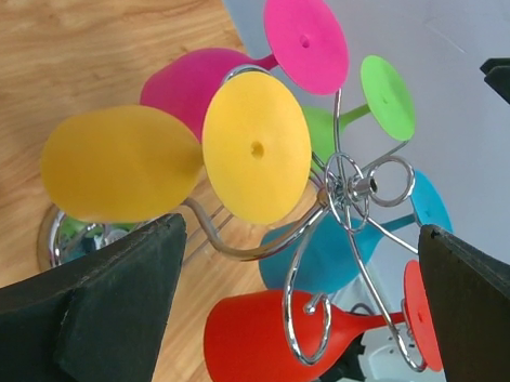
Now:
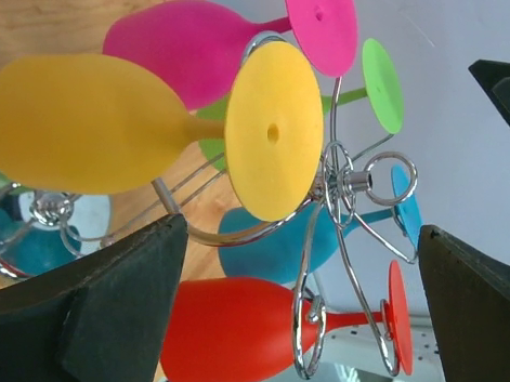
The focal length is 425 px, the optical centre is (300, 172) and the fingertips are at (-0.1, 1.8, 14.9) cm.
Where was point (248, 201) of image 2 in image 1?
[234, 209]
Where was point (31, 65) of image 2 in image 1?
[75, 122]
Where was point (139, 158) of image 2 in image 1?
[157, 186]
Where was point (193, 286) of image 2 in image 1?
[232, 300]
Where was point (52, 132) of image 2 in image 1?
[90, 173]
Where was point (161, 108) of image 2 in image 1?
[171, 142]
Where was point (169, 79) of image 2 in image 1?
[185, 118]
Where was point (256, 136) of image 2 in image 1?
[238, 154]
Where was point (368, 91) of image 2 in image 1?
[370, 104]
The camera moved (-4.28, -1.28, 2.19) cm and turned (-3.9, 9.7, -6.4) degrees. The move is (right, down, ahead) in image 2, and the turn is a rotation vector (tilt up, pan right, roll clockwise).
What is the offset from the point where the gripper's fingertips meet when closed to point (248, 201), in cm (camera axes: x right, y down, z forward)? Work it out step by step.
Same point in image 1: (234, 209)
Lens distortion: small
Without the rotation = (234, 209) rotated by (3.9, -9.7, 6.4) degrees = (156, 169)
Shift in x = 156 − 248 = -92 px
Pixels from centre = 156 − 300 = -144 px
Depth = (focal length × move right − pixels from centre × move ahead) ÷ shift = (425 × (-4.28) − (-144) × 2.19) ÷ (-92) = (-1819 − (-315.36)) ÷ (-92) = -1503.64 ÷ (-92) = 16.3 cm
Right of the camera = (x − centre x) × depth ÷ focal length = (248 − 300) × 16.3 ÷ 425 = -2.0 cm
Down from the camera = (y − centre y) × depth ÷ focal length = (201 − 172) × 16.3 ÷ 425 = 1.1 cm
From the fingertips = (right, down, depth) − fingertips = (-2.0, 1.1, 16.3) − (-0.1, 1.8, 14.9) = (-1.9, -0.7, 1.4) cm
Between the fingers? maybe
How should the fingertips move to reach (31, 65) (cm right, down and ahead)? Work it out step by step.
Same point in image 1: (75, 122)
Lens distortion: small
Without the rotation = (75, 122) rotated by (3.9, -9.7, 6.4) degrees = (-21, 52)
Shift in x = -21 − 31 = -52 px
Pixels from centre = -21 − 300 = -321 px
Depth = (focal length × move right − pixels from centre × move ahead) ÷ shift = (425 × (-4.28) − (-321) × 2.19) ÷ (-52) = (-1819 − (-702.99)) ÷ (-52) = -1116.01 ÷ (-52) = 21.5 cm
Right of the camera ≈ -13.8 cm
Down from the camera ≈ -5.5 cm
From the fingertips = (right, down, depth) − fingertips = (-13.8, -5.5, 21.5) − (-0.1, 1.8, 14.9) = (-13.7, -7.3, 6.6) cm
Between the fingers? no
